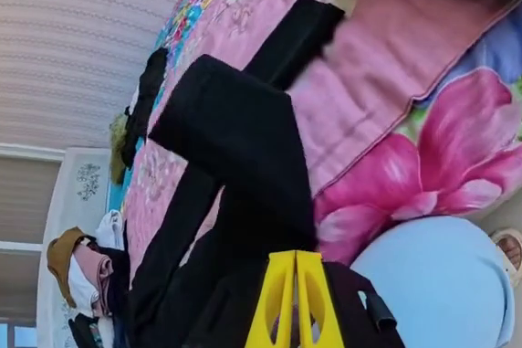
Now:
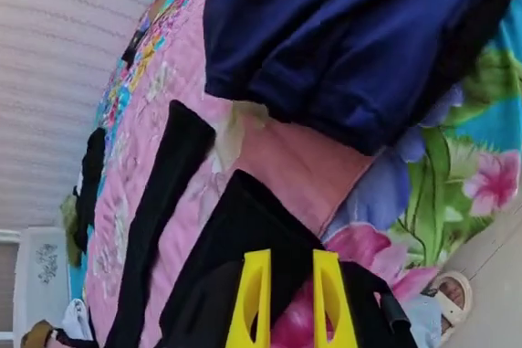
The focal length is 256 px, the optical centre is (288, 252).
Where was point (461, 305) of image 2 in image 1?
[517, 266]
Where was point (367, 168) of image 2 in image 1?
[495, 23]
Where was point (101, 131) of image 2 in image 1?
[163, 50]
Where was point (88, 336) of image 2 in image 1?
[121, 246]
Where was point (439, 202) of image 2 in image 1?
out of view
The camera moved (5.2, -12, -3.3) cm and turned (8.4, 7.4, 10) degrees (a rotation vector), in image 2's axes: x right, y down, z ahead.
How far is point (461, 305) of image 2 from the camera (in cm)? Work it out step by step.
In image 1: (517, 266)
Lens distortion: too large to triangulate
Depth ≈ 58.8 cm
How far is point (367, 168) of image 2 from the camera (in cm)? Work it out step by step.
In image 1: (495, 23)
Lens distortion: too large to triangulate
Depth ≈ 18.9 cm
